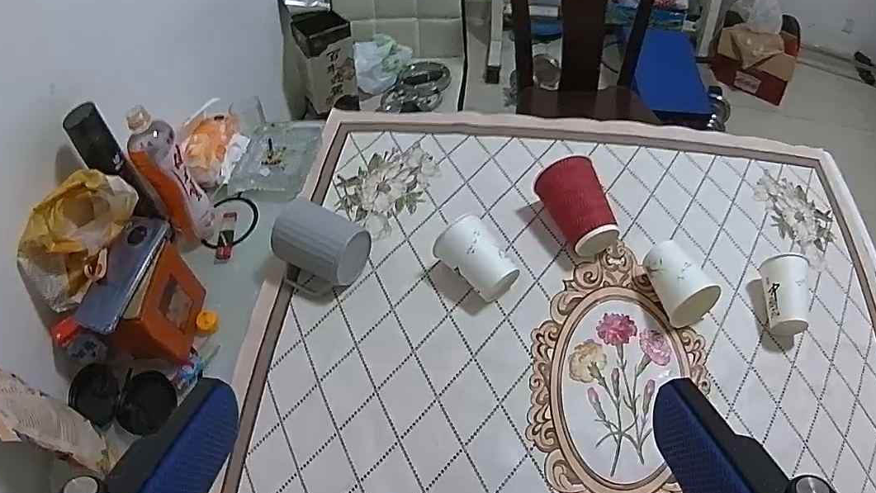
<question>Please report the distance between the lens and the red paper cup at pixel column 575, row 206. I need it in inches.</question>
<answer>24.2 inches, roughly.</answer>
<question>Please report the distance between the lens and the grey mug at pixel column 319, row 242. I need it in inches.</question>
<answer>23.2 inches, roughly.</answer>
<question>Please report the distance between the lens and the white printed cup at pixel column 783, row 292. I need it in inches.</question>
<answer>20.7 inches, roughly.</answer>
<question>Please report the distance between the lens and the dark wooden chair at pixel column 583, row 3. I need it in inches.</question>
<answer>48.3 inches, roughly.</answer>
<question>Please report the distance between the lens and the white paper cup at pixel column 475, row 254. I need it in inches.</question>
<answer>23.0 inches, roughly.</answer>
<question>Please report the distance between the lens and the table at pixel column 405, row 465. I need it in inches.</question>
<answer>19.4 inches, roughly.</answer>
